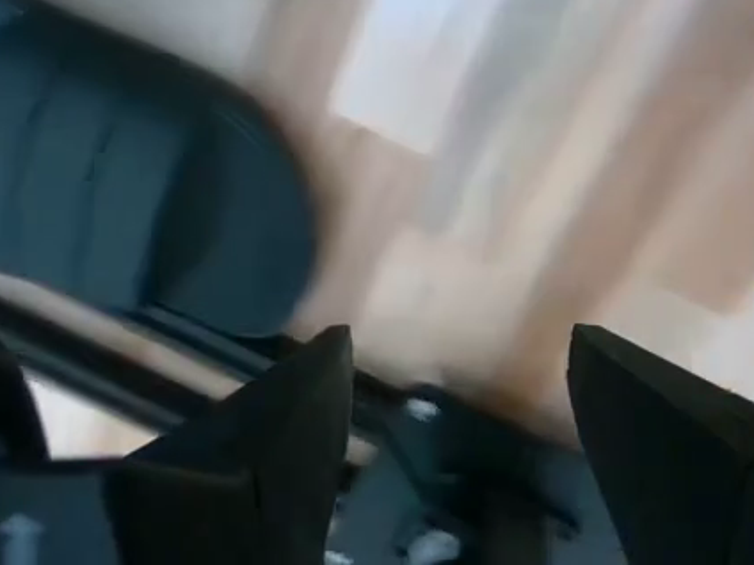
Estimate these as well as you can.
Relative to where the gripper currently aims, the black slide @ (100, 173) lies 116 mm to the left and 14 mm up.
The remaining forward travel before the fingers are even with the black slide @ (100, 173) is 94 mm.
